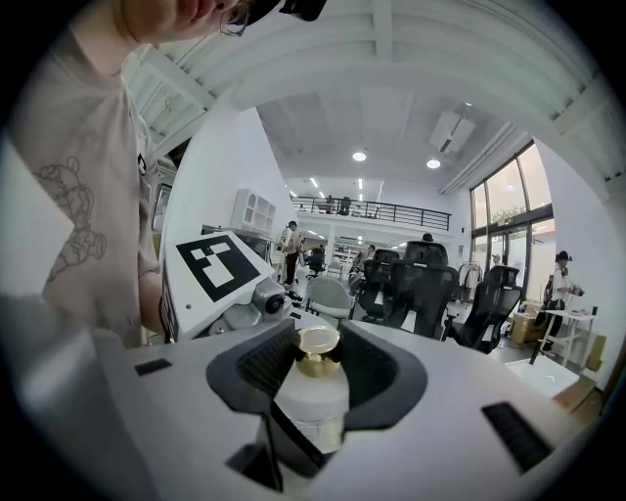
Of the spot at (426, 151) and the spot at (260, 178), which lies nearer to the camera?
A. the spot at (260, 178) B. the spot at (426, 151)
A
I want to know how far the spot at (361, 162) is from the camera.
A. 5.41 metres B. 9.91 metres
A
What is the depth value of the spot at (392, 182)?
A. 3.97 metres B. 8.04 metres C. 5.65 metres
C
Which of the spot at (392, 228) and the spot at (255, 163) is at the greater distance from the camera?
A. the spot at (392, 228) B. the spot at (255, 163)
A
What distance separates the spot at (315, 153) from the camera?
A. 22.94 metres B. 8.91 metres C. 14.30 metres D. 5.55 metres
D
